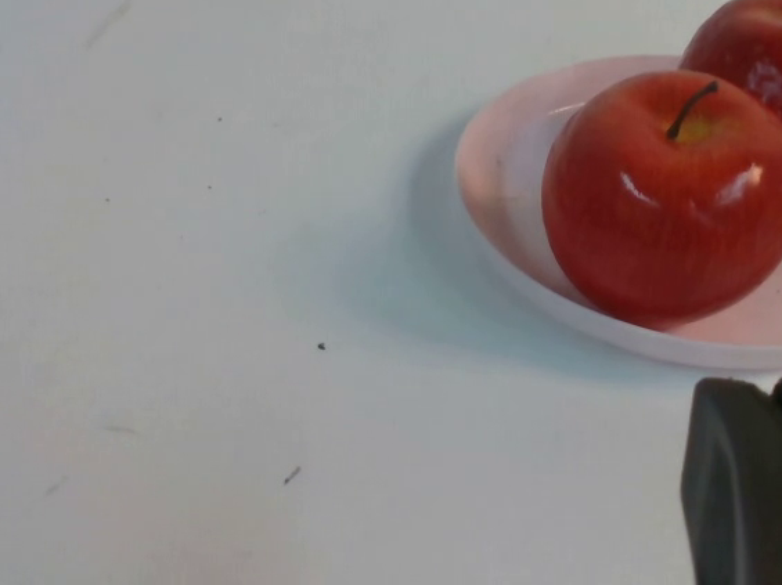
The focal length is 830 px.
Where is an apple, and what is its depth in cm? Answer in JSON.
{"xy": [671, 183], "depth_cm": 23.6}
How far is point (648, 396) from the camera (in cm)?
26.3
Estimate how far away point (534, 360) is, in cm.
27.4
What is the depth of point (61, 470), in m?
0.242
